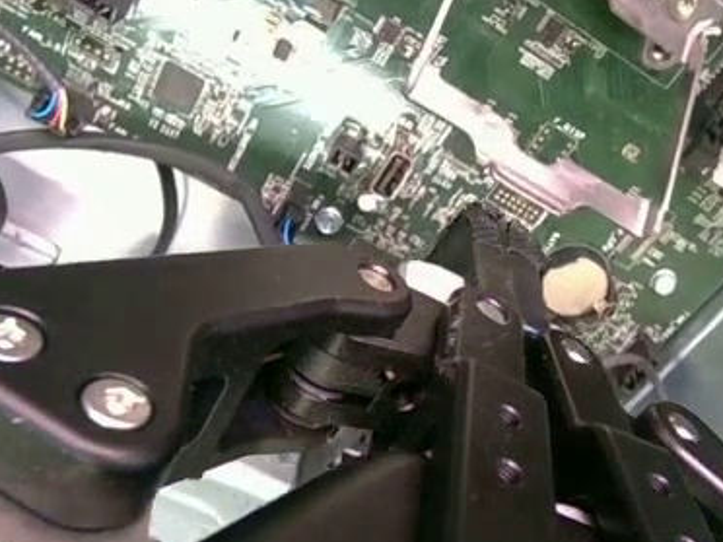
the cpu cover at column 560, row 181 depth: 20.9 cm
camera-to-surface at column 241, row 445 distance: 10.3 cm
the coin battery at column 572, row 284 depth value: 22.1 cm
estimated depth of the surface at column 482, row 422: 8.7 cm
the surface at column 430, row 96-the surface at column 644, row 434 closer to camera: the surface at column 644, row 434
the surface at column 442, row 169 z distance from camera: 21.3 cm
